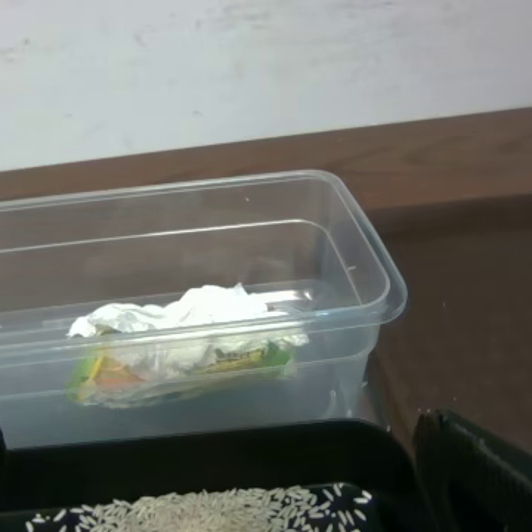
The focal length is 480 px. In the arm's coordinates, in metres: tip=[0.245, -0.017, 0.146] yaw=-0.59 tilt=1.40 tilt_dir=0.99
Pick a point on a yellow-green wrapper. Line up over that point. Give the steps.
Yellow-green wrapper: at (172, 376)
Spot straight below the gripper: below the image
Error right in the image ~ -0.022 m
Error up in the image ~ 0.088 m
Image right, in the arm's axes = (cos(yaw), sin(yaw)) = (cos(-0.59), sin(-0.59)) = (0.831, -0.556)
Image up, in the arm's axes = (-sin(yaw), cos(yaw)) = (0.556, 0.831)
Move = error right * image right + error up * image up = -0.022 * (0.831, -0.556) + 0.088 * (0.556, 0.831) = (0.031, 0.085) m
Target = tip + move = (0.245, -0.017) + (0.031, 0.085) = (0.276, 0.068) m
Distance to move = sqrt(0.031**2 + 0.085**2) = 0.090 m
Lined up to begin with (within 0.02 m)? 0.090 >= 0.02, so no
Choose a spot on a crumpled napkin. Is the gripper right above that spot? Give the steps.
Crumpled napkin: at (172, 314)
Spot straight below the gripper: below the image
Error right in the image ~ -0.029 m
Error up in the image ~ 0.161 m
Image right, in the arm's axes = (cos(yaw), sin(yaw)) = (cos(-0.59), sin(-0.59)) = (0.831, -0.556)
Image up, in the arm's axes = (-sin(yaw), cos(yaw)) = (0.556, 0.831)
Move = error right * image right + error up * image up = -0.029 * (0.831, -0.556) + 0.161 * (0.556, 0.831) = (0.065, 0.150) m
Target = tip + move = (0.245, -0.017) + (0.065, 0.150) = (0.310, 0.133) m
Distance to move = sqrt(0.065**2 + 0.150**2) = 0.163 m
Lined up (within 0.02 m)? 0.163 >= 0.02, so no
